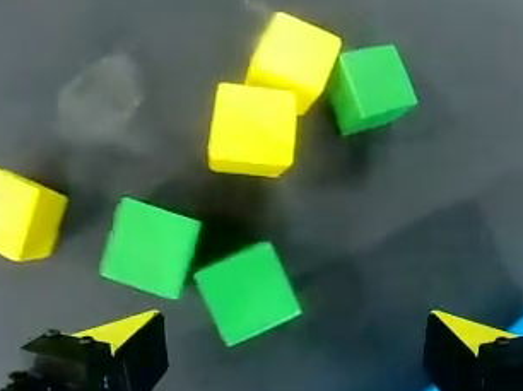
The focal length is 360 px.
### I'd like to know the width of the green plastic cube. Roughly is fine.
My estimate is 30 mm.

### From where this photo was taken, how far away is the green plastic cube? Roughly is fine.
119 mm, roughly.

